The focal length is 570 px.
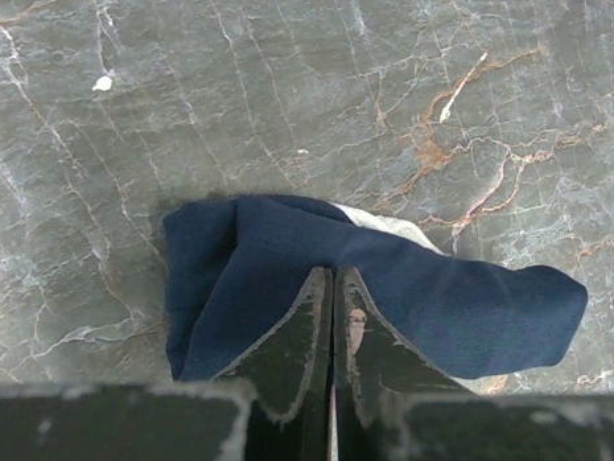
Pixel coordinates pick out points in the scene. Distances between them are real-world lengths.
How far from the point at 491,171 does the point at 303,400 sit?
156mm

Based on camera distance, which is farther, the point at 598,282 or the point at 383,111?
the point at 598,282

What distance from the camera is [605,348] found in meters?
0.235

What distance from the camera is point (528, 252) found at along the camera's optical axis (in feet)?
0.705

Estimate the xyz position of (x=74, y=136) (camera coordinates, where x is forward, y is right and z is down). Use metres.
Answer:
(0.148, -0.059, -0.024)

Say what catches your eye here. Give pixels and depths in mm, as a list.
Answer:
- navy underwear [461, 301]: 153 mm
- dark grey veined stone counter [37, 89]: 144 mm

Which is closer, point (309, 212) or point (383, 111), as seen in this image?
point (309, 212)

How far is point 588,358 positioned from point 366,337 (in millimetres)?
173

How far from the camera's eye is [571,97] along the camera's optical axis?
22.1 cm

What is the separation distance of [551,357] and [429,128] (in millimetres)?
83

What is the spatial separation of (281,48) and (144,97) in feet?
0.142

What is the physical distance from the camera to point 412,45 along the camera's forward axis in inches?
7.43

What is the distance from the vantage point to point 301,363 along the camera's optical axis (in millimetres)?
88

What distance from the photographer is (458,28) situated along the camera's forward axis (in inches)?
7.74

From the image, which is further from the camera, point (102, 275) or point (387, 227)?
point (387, 227)

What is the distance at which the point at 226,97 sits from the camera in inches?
6.43

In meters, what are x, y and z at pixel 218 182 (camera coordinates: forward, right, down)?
(0.163, -0.025, -0.014)

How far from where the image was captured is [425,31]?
19.1 cm
